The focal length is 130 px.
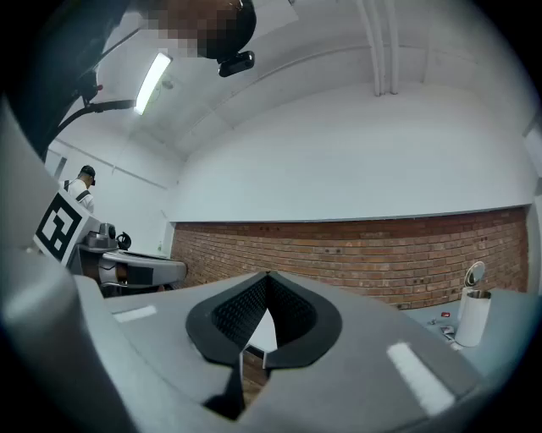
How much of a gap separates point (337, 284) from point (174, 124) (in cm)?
335.6

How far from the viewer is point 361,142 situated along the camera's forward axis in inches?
32.30

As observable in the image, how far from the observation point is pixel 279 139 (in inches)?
49.85

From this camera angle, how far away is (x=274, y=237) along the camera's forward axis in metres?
1.169

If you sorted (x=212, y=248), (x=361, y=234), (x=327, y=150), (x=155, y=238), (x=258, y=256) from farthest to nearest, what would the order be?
(x=155, y=238) → (x=212, y=248) → (x=258, y=256) → (x=327, y=150) → (x=361, y=234)

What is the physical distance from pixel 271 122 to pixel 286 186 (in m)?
0.993

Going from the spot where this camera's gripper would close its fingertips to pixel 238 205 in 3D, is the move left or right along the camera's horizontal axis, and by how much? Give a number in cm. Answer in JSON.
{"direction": "left", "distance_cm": 32.1}

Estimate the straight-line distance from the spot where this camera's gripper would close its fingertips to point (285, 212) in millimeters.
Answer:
922

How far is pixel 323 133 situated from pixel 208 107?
1777mm

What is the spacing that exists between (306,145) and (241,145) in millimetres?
914

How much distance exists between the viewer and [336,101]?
102.2cm

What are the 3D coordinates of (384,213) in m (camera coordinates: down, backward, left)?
(0.003, -0.656, -0.717)

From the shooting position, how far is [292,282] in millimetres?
90

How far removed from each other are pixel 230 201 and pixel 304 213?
2.746ft

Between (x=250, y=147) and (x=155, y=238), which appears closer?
(x=250, y=147)

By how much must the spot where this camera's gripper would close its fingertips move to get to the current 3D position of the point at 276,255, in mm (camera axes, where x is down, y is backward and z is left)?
(327, -1004, -64)

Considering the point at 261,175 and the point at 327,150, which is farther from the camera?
the point at 261,175

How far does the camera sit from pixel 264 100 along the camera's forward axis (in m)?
1.413

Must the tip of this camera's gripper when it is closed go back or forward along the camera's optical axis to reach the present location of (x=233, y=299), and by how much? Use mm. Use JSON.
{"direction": "back", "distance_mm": 38}

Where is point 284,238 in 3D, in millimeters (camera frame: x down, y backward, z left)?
(227, -1114, -130)

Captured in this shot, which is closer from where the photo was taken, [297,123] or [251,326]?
[251,326]

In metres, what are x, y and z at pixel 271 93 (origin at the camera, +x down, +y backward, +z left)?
(-1.551, -1.309, -0.017)

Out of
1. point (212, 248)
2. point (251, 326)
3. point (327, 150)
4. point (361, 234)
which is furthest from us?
point (212, 248)

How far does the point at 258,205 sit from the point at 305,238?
508 mm

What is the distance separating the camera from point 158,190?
221.8cm

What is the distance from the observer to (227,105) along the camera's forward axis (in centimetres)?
151.1

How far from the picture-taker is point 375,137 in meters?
0.763
